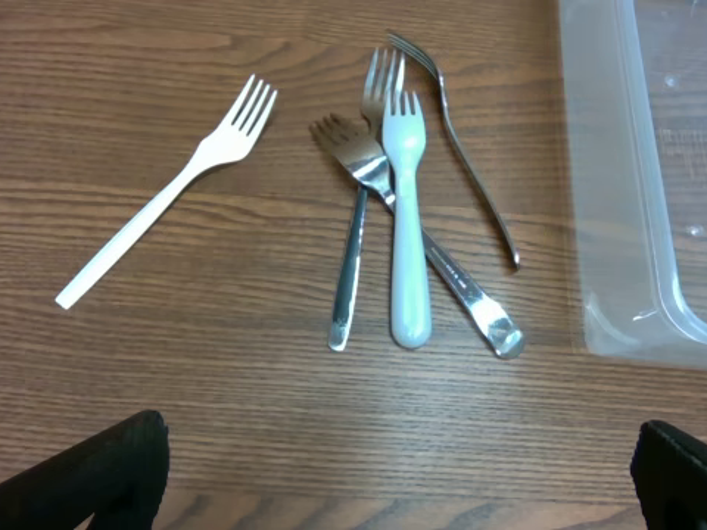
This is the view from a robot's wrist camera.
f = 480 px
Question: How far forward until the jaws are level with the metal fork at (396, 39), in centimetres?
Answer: approx. 30.0 cm

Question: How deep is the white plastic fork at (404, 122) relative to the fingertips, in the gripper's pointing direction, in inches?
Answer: approx. 8.8 in

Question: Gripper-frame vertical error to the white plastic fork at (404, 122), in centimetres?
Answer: up: 2.3 cm

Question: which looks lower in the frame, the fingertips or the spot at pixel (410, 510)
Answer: the spot at pixel (410, 510)

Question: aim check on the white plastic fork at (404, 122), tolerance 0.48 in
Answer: no

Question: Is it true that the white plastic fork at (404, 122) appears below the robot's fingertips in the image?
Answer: no

